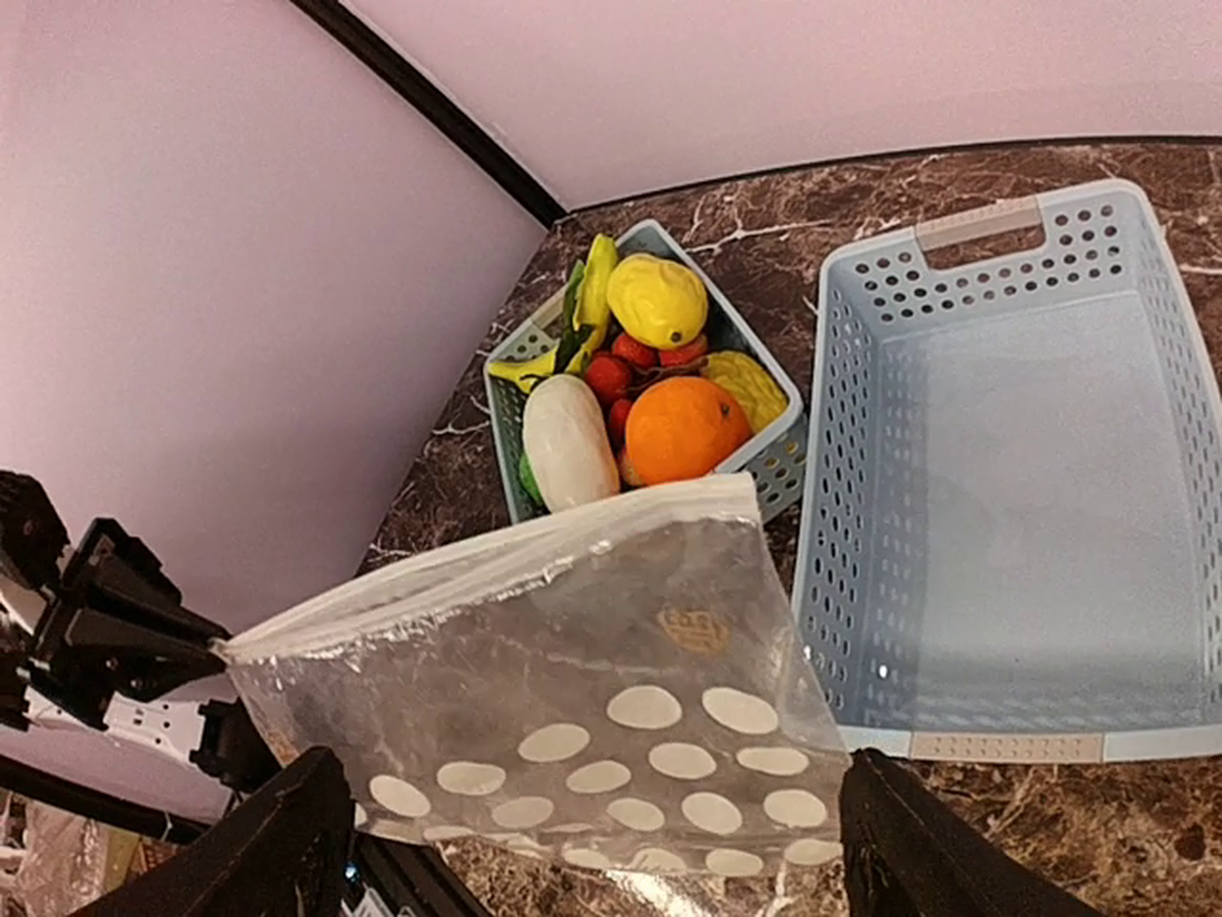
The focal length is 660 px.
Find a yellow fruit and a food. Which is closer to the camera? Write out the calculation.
Yellow fruit: at (659, 297), depth ≈ 42.8 cm
Food: at (690, 425), depth ≈ 37.0 cm
Comparison: 37.0 < 42.8
Answer: food
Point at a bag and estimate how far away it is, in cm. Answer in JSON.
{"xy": [579, 686], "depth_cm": 21.2}
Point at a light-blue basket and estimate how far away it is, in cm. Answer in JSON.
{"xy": [774, 453], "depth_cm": 36.9}
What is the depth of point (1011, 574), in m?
0.296
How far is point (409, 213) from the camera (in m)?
0.791
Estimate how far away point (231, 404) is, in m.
0.672
